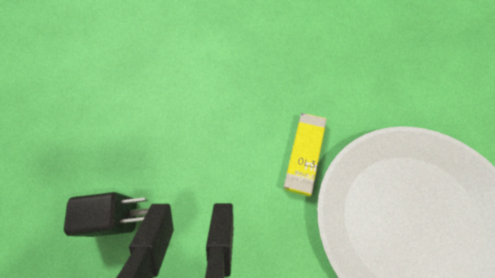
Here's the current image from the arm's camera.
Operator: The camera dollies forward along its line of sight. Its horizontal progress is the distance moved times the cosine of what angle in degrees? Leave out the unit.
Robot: 69
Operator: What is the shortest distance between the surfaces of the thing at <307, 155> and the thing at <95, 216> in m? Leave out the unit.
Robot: 0.093
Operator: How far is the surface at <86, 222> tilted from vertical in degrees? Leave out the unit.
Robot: 89
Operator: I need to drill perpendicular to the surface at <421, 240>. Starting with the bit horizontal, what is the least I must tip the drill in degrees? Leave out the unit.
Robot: 90
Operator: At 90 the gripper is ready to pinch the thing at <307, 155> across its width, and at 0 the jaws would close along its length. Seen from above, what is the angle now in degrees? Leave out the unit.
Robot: 74
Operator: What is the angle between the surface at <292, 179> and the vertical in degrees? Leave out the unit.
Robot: 90
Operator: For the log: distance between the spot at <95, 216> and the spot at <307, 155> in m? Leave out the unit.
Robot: 0.147
